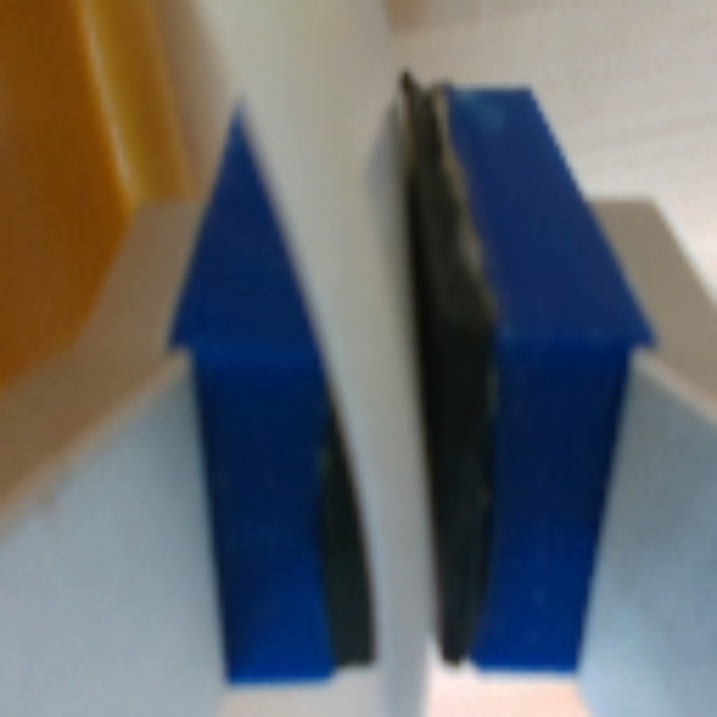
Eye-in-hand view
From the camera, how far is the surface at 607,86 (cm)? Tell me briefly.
Somewhere near 11.3 cm.

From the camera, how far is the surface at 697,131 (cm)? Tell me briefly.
Somewhere near 11.8 cm.

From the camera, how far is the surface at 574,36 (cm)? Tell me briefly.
Somewhere near 11.0 cm.

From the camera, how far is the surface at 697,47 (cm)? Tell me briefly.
Somewhere near 11.1 cm.

